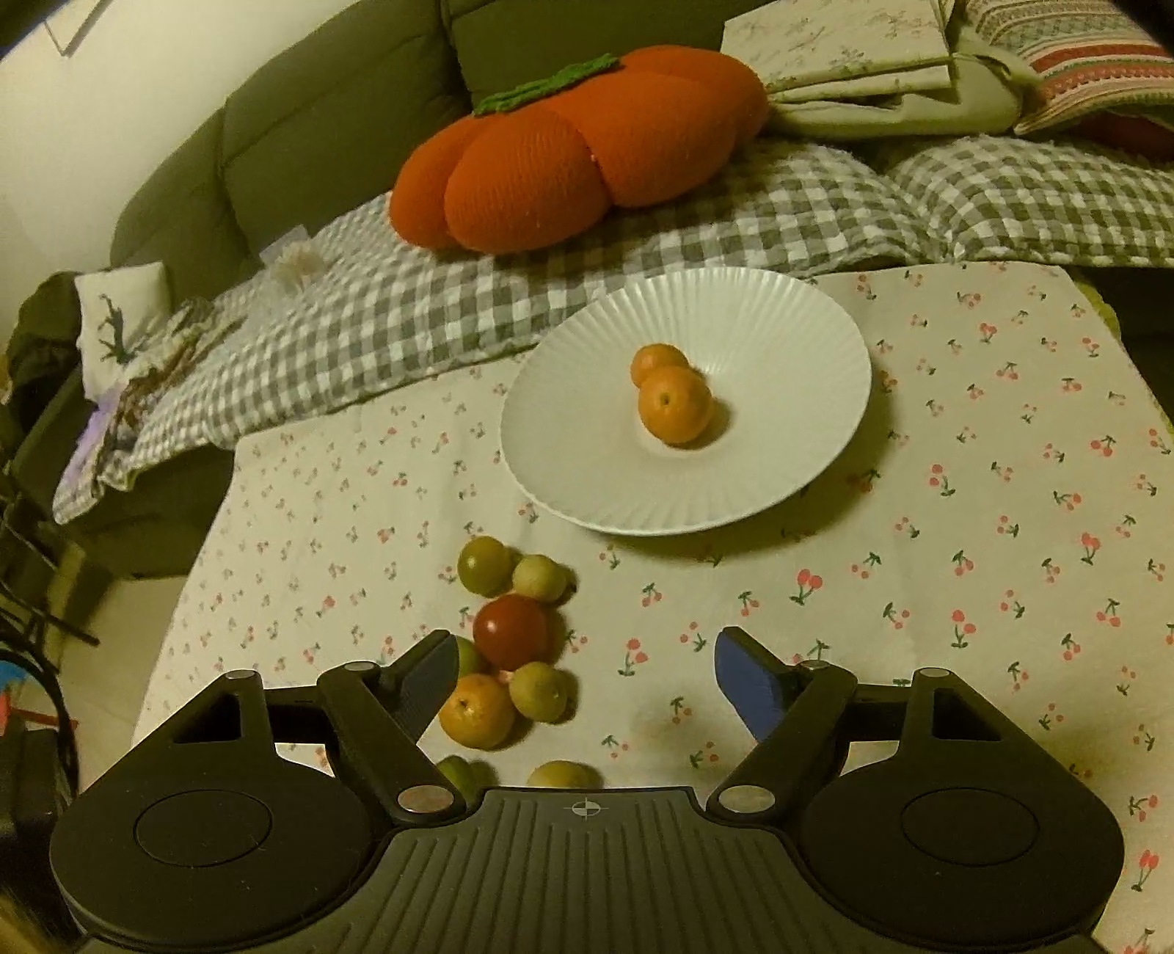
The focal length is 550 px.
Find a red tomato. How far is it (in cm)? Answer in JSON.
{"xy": [511, 629], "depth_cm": 25.4}
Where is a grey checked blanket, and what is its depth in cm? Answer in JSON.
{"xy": [513, 293], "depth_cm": 41.2}
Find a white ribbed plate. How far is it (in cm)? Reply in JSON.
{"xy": [793, 410], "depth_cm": 27.9}
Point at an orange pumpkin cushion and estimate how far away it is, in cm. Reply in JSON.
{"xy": [573, 161], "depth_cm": 33.4}
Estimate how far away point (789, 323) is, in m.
0.302
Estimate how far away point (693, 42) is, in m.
0.564
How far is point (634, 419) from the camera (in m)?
0.332
